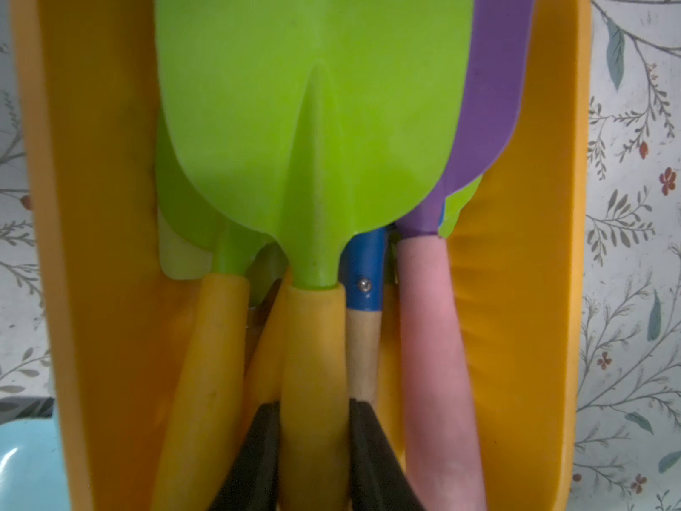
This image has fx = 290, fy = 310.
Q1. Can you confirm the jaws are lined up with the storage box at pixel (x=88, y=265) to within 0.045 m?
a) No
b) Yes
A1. a) No

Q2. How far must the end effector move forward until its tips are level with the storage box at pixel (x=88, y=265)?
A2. 0.5 cm

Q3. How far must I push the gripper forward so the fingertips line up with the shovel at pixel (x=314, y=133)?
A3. 1.6 cm

